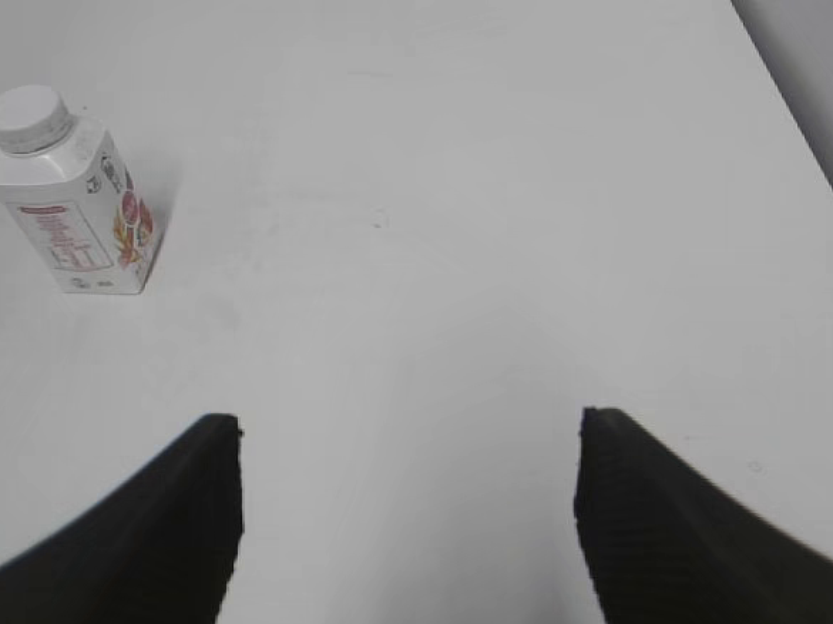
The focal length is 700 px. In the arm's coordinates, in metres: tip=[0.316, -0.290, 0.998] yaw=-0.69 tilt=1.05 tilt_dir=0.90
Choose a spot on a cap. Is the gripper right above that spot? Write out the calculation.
Cap: pixel (24, 117)
Spot straight below the gripper: below the picture
Offset right in the picture ≈ -0.196 m
Offset up in the picture ≈ 0.247 m
Picture right, in the arm's axes = (cos(yaw), sin(yaw)) = (cos(-0.69), sin(-0.69)) = (0.771, -0.637)
Picture up, in the arm's axes = (-sin(yaw), cos(yaw)) = (0.637, 0.771)
Move = offset right × picture right + offset up × picture up = -0.196 × (0.771, -0.637) + 0.247 × (0.637, 0.771) = (0.006, 0.315) m
New position = tip + move = (0.316, -0.290) + (0.006, 0.315) = (0.322, 0.025) m
Length of the move = √(0.006² + 0.315²) = 0.315 m
Lined up (within 0.02 m)? 0.315 ≥ 0.02, so no
